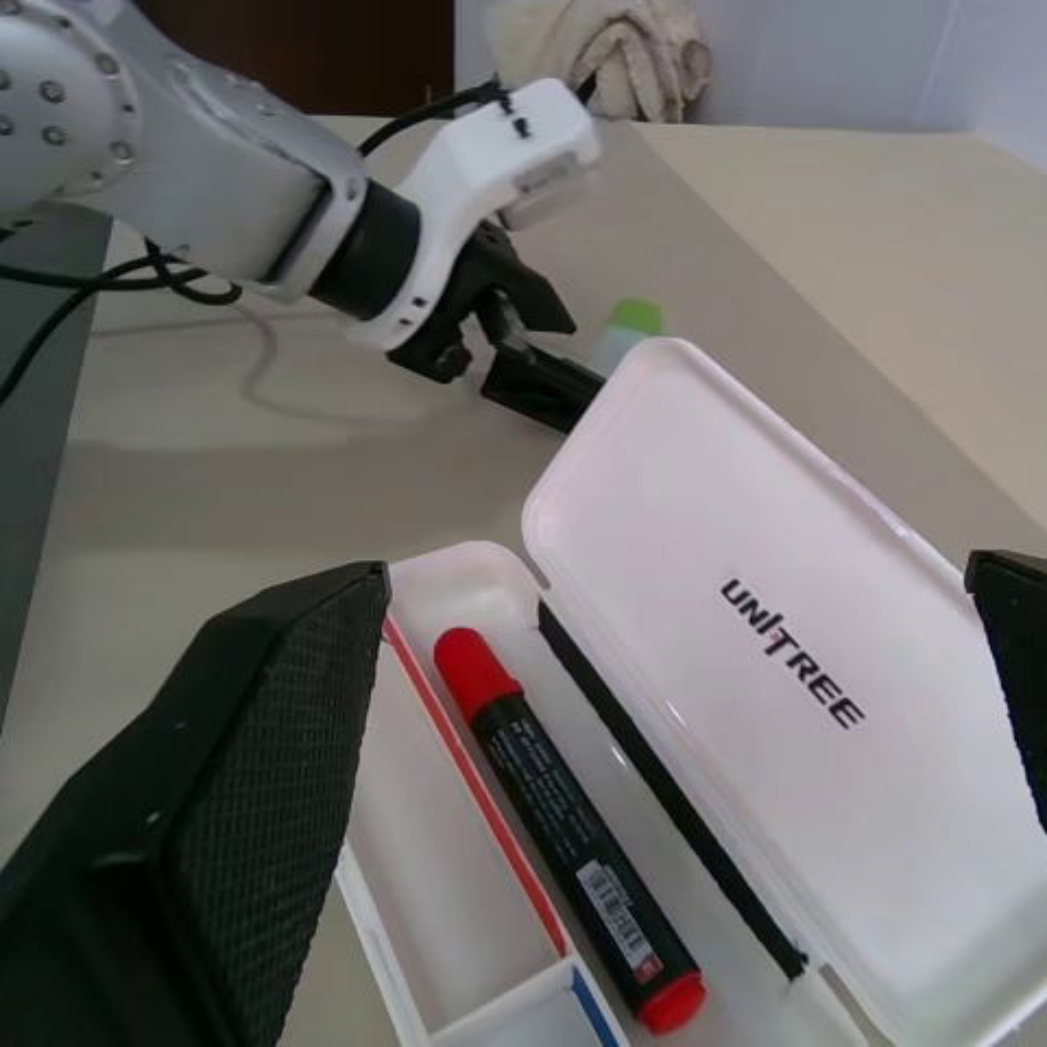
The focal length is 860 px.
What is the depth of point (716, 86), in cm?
114.3
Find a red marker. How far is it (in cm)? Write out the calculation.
Pixel: (653, 969)
Edge pixels: (537, 846), (594, 810)
Span in the image = √((594 - 537)² + (846 - 810)²) = 67 px
True span ≈ 1.7 cm
Distance from the camera = focal length × true span / span in the image = 860 × 1.7 / 67 = 21.8 cm
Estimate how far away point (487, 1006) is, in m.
0.193
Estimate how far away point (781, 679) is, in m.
0.234
